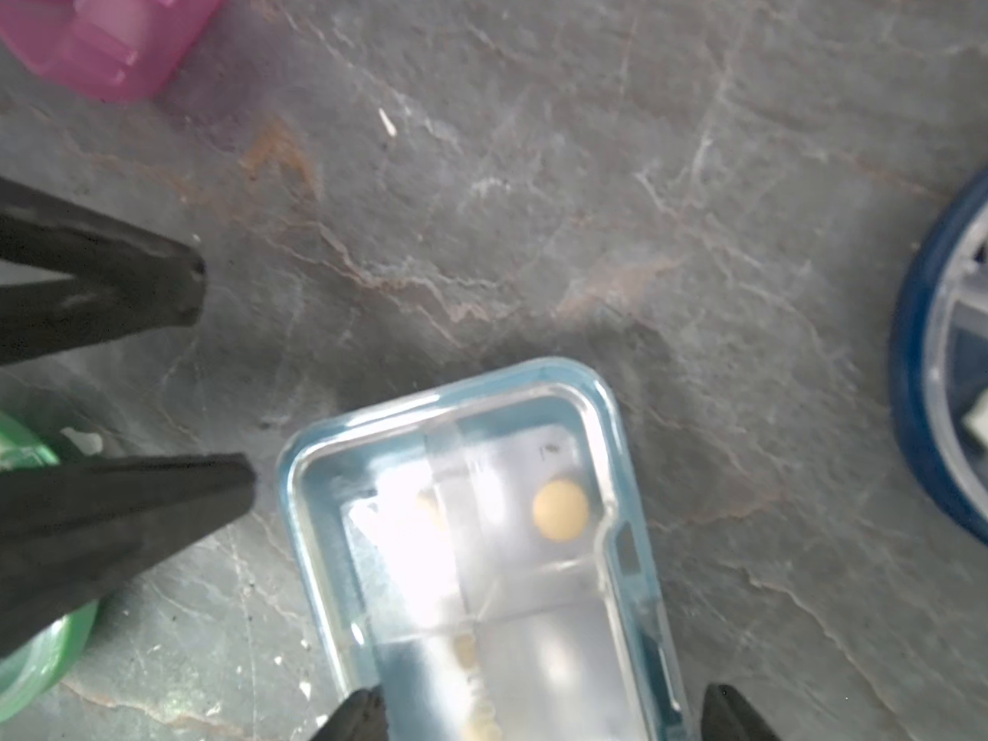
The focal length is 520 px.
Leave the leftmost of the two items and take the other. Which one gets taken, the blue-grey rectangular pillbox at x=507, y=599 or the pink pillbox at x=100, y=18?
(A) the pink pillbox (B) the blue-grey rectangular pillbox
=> B
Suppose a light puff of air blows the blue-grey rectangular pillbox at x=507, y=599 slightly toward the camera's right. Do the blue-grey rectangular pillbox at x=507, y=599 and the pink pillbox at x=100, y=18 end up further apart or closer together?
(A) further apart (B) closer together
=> A
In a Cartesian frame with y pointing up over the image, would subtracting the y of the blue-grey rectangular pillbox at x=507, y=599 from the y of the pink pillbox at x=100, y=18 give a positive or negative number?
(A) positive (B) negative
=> A
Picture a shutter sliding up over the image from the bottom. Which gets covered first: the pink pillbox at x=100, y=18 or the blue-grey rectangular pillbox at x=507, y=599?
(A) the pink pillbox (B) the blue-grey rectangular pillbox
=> B
